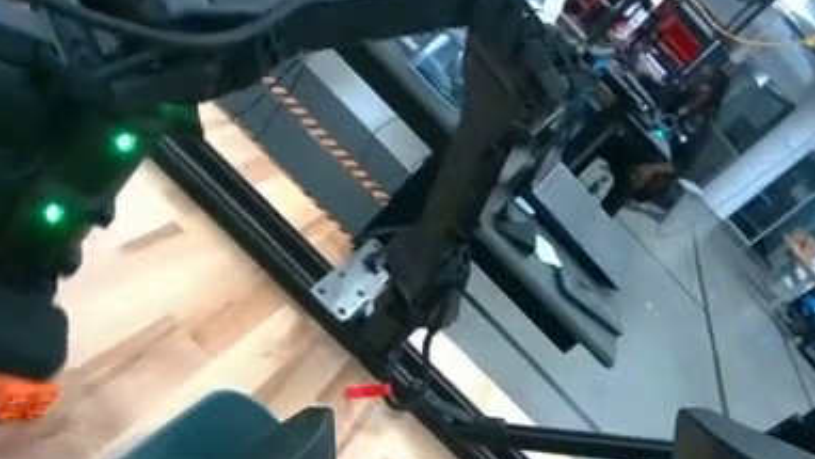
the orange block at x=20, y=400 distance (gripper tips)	42.5cm
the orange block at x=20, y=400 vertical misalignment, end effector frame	14.2cm down
